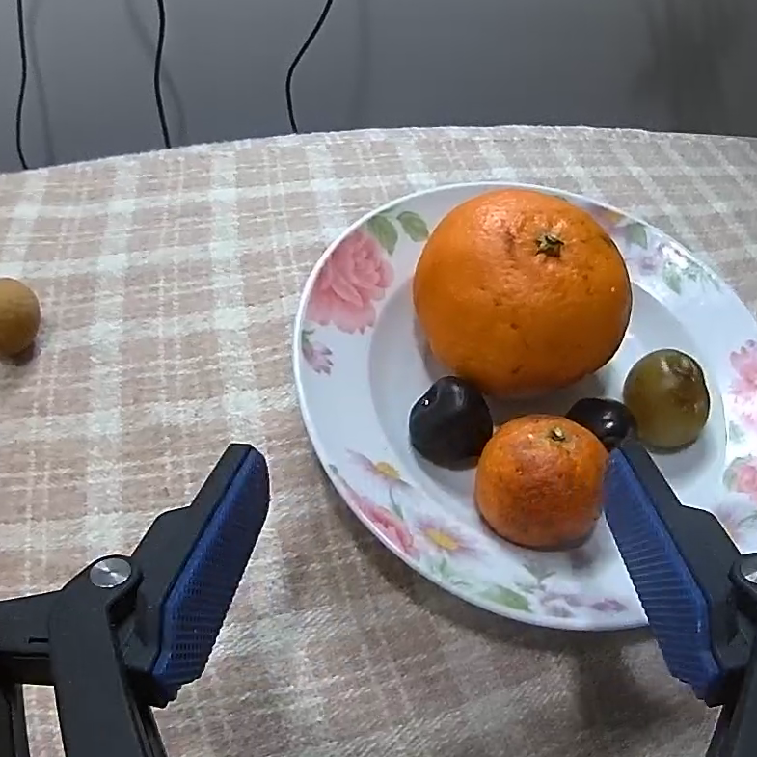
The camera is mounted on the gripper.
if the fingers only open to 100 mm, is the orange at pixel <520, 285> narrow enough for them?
yep
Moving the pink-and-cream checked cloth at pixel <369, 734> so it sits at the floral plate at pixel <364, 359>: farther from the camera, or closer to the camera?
farther
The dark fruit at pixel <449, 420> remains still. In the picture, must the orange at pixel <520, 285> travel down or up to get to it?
down
